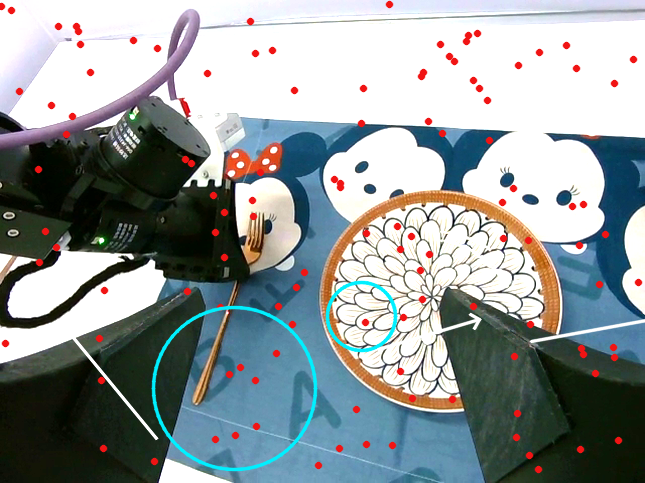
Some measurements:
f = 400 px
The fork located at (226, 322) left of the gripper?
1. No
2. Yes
2
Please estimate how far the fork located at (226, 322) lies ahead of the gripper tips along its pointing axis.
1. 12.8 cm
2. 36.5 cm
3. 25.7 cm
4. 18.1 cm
1
